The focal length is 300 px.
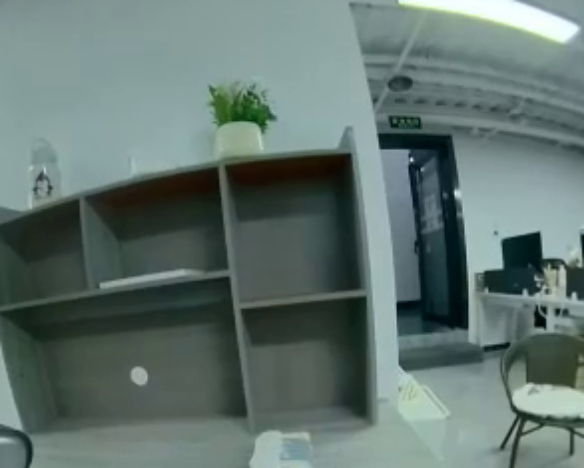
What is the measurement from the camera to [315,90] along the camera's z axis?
74.7cm

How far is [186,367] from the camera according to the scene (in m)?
0.631

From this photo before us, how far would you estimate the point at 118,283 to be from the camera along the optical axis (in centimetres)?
54.1

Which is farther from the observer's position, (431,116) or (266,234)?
(431,116)

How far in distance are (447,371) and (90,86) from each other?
3278 mm

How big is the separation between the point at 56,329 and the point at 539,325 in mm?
3811

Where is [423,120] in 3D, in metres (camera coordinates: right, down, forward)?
(1.343, -1.229, 3.130)

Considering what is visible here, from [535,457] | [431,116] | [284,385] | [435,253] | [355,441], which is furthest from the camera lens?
[435,253]

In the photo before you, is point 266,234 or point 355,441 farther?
point 266,234

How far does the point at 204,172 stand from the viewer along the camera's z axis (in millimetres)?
594

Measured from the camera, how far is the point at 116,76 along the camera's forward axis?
0.752m

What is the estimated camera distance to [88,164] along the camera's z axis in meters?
0.709

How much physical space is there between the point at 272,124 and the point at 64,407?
92.0 centimetres

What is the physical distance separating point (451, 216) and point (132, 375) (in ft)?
11.703

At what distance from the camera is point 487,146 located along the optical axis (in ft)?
11.179

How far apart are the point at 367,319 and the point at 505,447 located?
1.579 metres

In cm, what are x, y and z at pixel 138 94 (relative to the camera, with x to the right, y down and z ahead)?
(-38.0, -38.1, 74.1)

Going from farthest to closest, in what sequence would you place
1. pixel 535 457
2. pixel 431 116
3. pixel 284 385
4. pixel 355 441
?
pixel 431 116, pixel 535 457, pixel 284 385, pixel 355 441

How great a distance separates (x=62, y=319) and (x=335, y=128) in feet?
2.716

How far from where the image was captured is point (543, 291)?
2.172 m

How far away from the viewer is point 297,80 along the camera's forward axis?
2.462ft

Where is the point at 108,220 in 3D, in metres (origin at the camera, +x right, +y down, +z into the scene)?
(-0.422, -0.054, 0.649)

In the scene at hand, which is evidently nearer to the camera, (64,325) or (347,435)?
(347,435)
